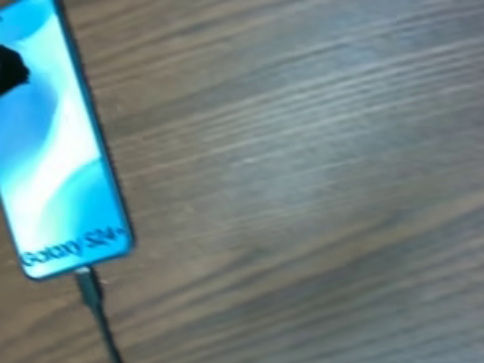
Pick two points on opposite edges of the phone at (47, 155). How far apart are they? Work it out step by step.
Physical size: about 15.5 cm
Opposite edges: (3, 10), (81, 267)
Size in pixels = sqrt((81 - 3)^2 + (267 - 10)^2) = 269 px
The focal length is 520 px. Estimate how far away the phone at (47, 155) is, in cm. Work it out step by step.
Depth = focal length * physical size / size in pixels = 520 * 15.5 / 269 = 30.0 cm
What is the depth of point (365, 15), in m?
0.254
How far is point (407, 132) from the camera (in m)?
0.256
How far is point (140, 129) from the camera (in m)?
0.292
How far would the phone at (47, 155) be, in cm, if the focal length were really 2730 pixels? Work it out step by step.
Depth = focal length * physical size / size in pixels = 2730 * 15.5 / 269 = 157.3 cm
